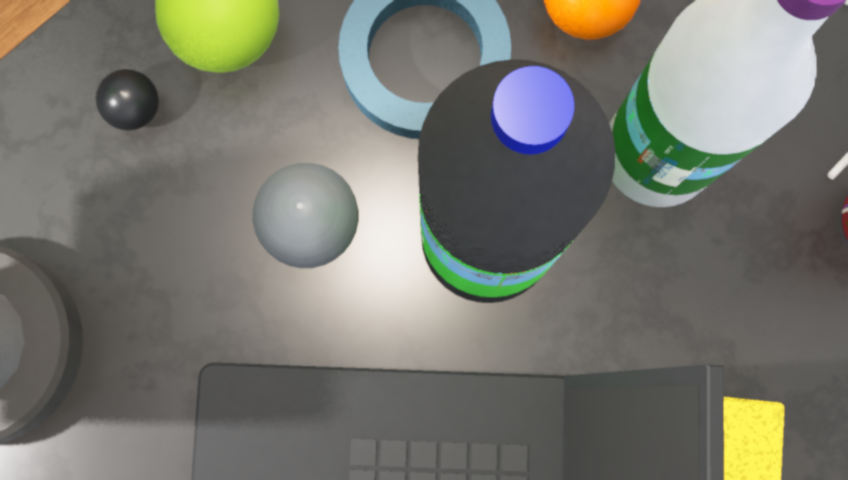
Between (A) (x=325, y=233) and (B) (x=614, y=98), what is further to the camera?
(B) (x=614, y=98)

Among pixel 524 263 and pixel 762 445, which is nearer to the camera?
pixel 524 263

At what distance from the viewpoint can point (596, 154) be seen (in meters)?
0.453

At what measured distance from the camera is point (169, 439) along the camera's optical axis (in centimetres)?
68.6

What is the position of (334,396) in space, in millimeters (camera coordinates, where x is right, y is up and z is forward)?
(-57, -99, 678)

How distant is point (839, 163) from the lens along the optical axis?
2.321ft

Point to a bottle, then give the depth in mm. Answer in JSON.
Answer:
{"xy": [509, 176], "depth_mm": 429}

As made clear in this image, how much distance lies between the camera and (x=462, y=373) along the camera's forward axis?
2.233 ft

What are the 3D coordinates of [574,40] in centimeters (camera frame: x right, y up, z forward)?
(10.2, 13.5, 72.6)

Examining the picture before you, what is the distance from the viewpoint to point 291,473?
26.40 inches

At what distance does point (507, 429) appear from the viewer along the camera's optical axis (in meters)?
0.674

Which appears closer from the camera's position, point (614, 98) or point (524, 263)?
point (524, 263)

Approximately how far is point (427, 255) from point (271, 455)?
16.0 centimetres

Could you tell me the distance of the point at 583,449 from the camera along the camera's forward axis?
2.068 ft

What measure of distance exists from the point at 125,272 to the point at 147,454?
0.119 m

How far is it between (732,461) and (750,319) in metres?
0.100

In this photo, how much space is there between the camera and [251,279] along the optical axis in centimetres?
70.2

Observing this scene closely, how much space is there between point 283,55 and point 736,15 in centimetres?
34.0
